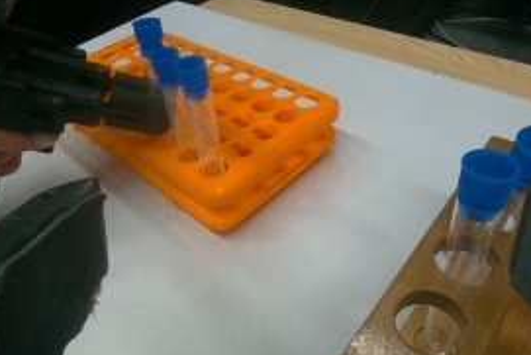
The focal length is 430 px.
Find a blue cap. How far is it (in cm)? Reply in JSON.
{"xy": [490, 169], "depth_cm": 12.8}
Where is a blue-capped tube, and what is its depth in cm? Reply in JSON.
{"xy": [191, 67], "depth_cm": 21.6}
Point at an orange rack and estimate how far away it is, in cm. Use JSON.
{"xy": [277, 114], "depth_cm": 29.7}
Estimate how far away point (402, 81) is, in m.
0.396
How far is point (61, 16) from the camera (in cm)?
106.9
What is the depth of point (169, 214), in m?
0.303
